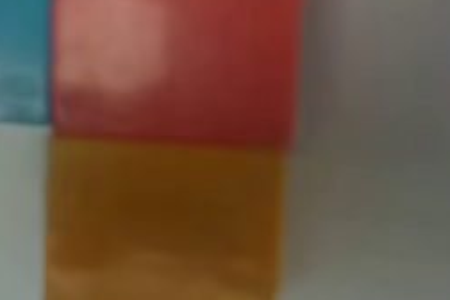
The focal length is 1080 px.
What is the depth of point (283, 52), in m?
0.177
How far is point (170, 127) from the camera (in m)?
0.181
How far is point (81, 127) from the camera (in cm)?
18.2
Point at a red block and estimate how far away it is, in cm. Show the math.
Position in the image: (175, 16)
Endpoints: (53, 7), (301, 23)
Size in pixels = √((301 − 53)² + (23 − 7)²) = 249 px
Actual size ≈ 4.0 cm
Depth = focal length × actual size / size in pixels = 1080 × 4.0 / 249 = 17.3 cm
